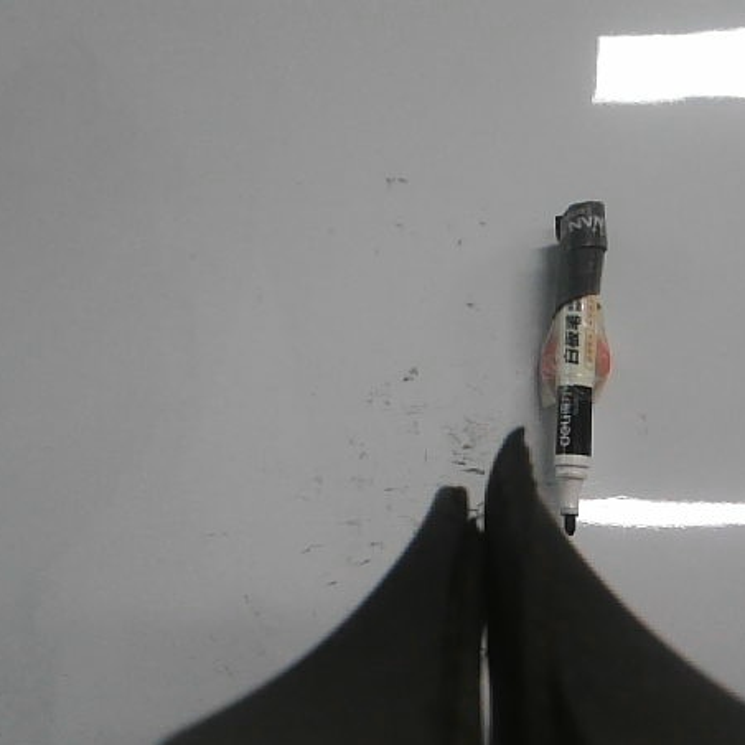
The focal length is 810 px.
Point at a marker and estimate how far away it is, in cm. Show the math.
Position in the image: (576, 358)
Edges: (541, 368), (609, 368)
Size in the image = 609 - 541 = 68 px
True size: about 2.8 cm
Depth = focal length * true size / size in the image = 810 * 2.8 / 68 = 33.4 cm
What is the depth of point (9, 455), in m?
0.34
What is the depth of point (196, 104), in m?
0.38
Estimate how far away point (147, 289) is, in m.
0.36
